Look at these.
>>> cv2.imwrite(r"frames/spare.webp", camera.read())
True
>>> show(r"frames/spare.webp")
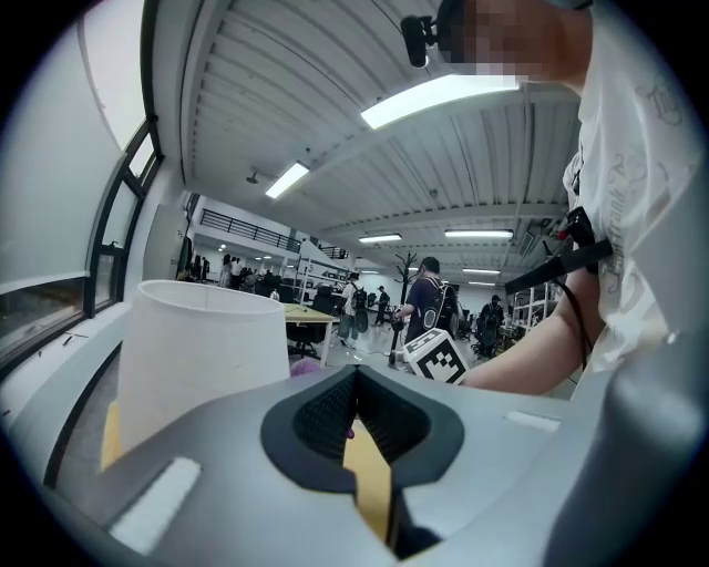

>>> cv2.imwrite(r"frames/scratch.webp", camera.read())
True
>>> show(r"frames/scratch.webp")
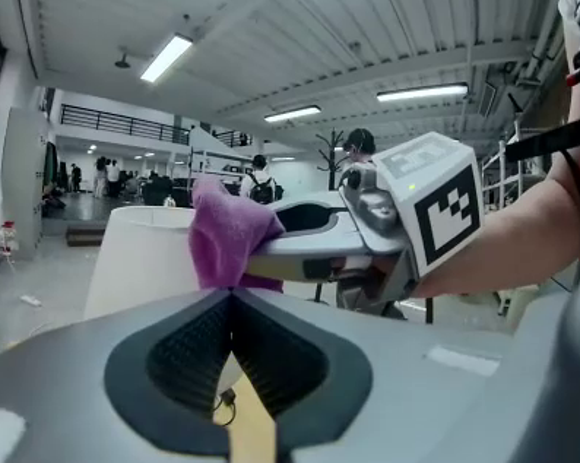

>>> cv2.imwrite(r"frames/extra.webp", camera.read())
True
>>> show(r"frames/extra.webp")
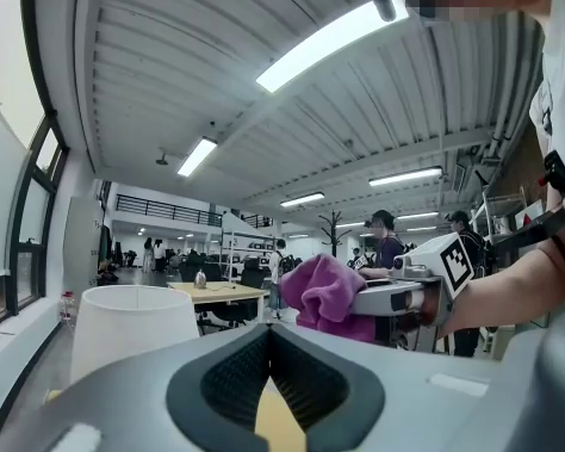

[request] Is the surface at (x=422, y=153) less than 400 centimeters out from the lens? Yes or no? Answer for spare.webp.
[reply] yes
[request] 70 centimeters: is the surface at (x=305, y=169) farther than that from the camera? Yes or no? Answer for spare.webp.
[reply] yes
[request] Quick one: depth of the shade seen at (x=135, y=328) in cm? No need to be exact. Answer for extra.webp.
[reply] Estimated at 13 centimeters.
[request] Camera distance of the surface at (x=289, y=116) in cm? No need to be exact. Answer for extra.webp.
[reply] Depth: 207 centimeters.
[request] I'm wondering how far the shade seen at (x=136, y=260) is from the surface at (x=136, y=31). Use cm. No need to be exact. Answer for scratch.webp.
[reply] The distance is about 296 centimeters.
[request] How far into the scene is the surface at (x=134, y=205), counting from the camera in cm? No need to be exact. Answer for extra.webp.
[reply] It's about 467 centimeters away.
